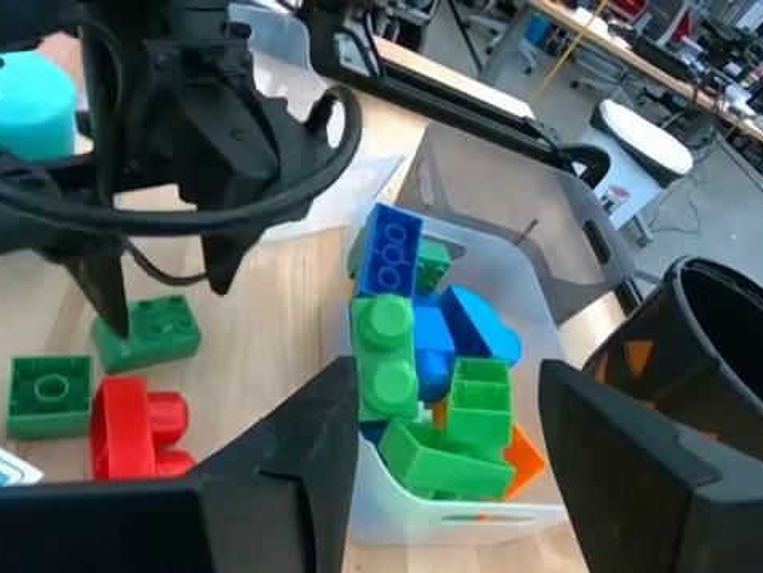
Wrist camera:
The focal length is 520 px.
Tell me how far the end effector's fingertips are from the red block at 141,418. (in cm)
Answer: My estimate: 18.1 centimetres.
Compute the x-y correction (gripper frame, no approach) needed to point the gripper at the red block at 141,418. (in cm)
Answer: It's 12.9 centimetres to the left and 7.8 centimetres down in the gripper's frame.
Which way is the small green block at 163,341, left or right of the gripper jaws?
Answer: Left, that's it.
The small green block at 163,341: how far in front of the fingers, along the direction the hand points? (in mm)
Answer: Roughly 154 millimetres ahead of the tips.
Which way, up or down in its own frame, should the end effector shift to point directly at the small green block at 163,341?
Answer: You'd move down.
